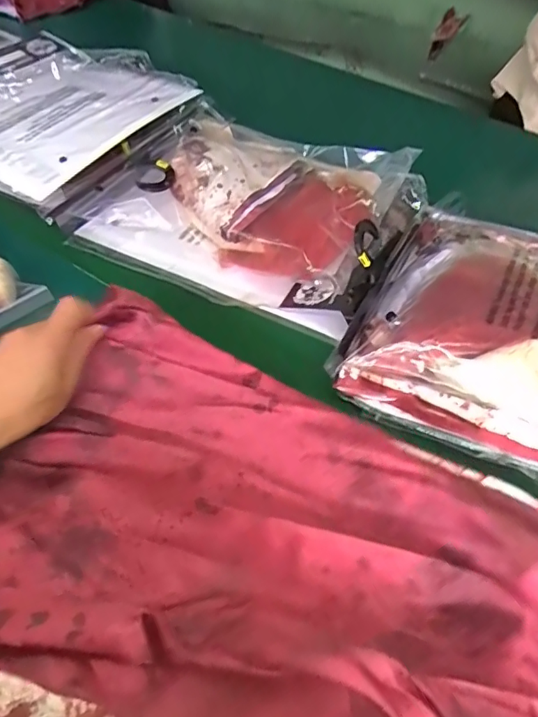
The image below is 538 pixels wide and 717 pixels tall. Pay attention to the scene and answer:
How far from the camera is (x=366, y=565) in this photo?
1.298 feet

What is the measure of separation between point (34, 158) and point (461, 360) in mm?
598

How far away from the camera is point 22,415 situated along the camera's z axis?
42.1 cm

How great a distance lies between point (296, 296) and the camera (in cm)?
59.5

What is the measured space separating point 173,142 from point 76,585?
583mm

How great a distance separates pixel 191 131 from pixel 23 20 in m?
0.644

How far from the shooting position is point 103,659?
36.6 centimetres

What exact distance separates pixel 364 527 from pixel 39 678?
0.271 m

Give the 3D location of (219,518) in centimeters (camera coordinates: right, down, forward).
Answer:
(-4.0, 13.0, 41.6)

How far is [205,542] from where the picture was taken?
41.5 cm

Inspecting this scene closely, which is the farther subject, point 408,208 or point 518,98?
point 518,98

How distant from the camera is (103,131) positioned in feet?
2.262

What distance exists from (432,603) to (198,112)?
0.681 meters

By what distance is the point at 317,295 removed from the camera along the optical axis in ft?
1.907

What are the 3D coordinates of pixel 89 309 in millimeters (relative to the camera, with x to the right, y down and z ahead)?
(-161, -44, 460)

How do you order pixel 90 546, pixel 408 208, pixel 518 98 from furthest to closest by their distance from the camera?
pixel 518 98
pixel 408 208
pixel 90 546

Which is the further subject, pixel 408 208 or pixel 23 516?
pixel 408 208

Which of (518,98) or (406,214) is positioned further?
(518,98)

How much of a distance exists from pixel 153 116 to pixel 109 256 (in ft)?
0.701

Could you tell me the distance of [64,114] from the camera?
72.3cm

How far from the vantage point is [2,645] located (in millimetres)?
358

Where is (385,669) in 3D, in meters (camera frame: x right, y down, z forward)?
(0.072, 0.192, 0.316)

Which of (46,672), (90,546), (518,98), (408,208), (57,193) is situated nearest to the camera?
(46,672)
